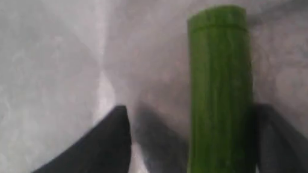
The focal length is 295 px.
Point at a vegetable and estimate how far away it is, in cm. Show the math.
Position in the image: (219, 110)
Edge pixels: (191, 105), (251, 105)
Size in pixels = 251 - 191 = 60 px
True size ≈ 2.3 cm
Depth = focal length · true size / size in pixels = 295 · 2.3 / 60 = 11.3 cm
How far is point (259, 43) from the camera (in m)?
0.13
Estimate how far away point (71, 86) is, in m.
0.13
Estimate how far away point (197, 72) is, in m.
0.12
